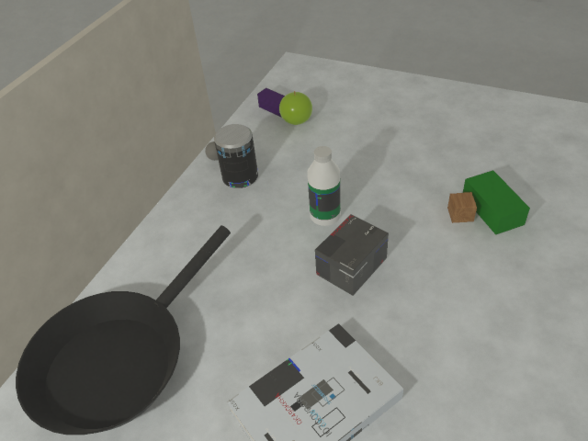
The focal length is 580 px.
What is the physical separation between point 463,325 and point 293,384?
28.5 centimetres

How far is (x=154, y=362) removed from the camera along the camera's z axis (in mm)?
883

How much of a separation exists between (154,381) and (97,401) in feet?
0.278

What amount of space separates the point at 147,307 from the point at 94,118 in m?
0.597

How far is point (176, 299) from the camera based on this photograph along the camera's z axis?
97.0 cm

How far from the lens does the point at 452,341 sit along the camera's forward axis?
34.56 inches

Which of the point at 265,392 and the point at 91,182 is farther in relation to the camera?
the point at 91,182

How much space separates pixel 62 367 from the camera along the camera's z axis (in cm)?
88.7

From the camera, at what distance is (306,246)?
1.033 meters

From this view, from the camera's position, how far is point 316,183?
0.994 m

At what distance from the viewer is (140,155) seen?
152.6cm

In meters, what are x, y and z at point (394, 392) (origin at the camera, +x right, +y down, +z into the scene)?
(0.139, 0.238, 0.795)

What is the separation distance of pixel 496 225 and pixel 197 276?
1.744ft

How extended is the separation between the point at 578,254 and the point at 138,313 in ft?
2.441

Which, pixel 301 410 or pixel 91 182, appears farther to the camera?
pixel 91 182

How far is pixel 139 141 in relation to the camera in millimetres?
1506

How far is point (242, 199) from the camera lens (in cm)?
113.0

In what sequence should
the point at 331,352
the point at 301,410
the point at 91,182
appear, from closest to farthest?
the point at 301,410 < the point at 331,352 < the point at 91,182

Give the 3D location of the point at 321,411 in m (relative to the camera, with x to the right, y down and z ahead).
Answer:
(0.037, 0.260, 0.784)

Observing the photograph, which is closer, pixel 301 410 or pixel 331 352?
pixel 301 410

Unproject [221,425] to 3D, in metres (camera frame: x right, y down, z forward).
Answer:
(-0.101, 0.289, 0.809)

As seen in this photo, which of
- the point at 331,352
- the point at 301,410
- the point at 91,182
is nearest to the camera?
the point at 301,410

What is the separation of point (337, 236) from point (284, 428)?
0.324 metres
